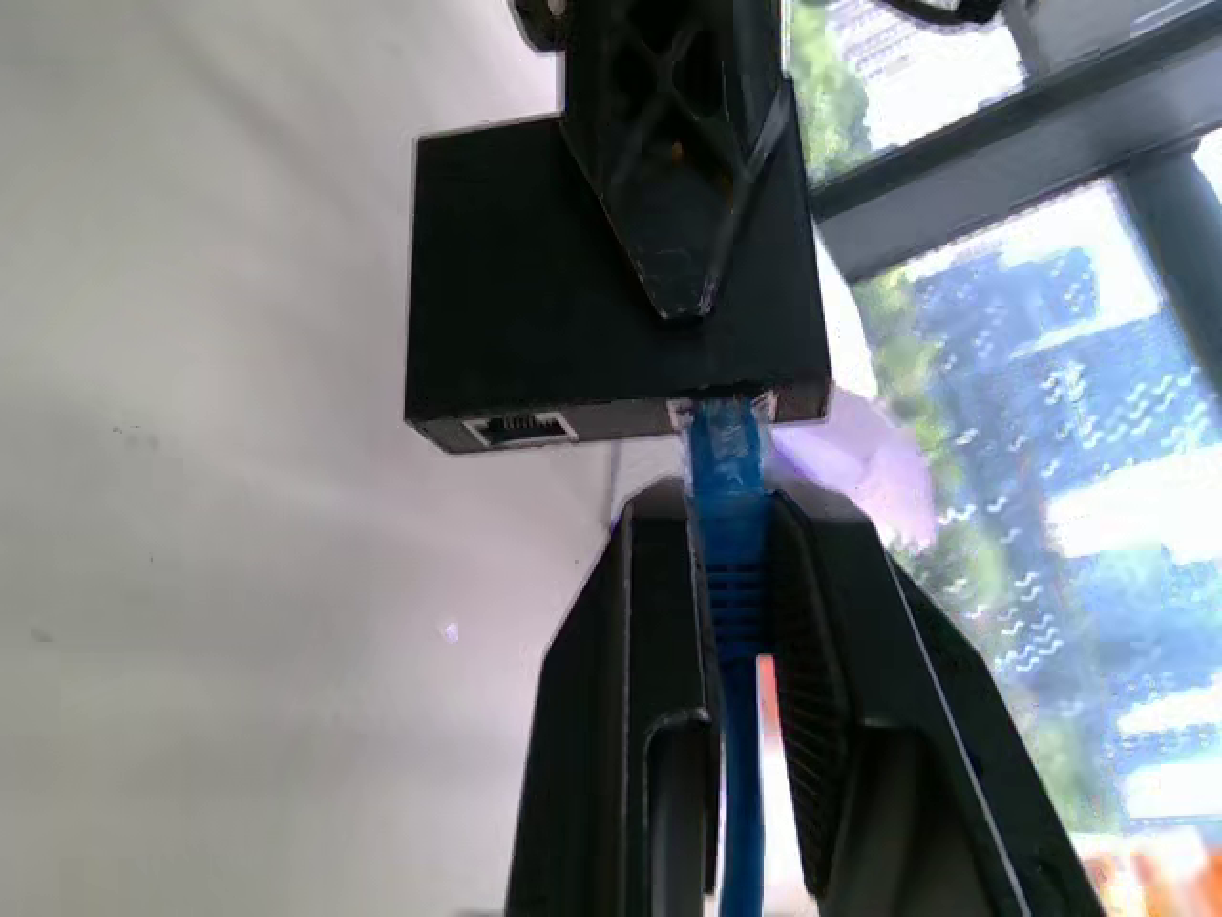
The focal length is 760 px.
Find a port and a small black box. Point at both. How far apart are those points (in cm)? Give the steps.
Port: at (506, 430), depth ≈ 10.4 cm
Small black box: at (541, 344), depth ≈ 9.9 cm
Difference in the image plane ≈ 1.2 cm
Depth difference = 10.4 − 9.9 = 0.5 cm
Distance = √(difference in the image plane² + depth difference²) = √(1.2² + 0.5²) = 1.3 cm
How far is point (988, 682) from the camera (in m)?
0.06
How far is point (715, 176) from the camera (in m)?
0.09
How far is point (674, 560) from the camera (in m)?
0.07
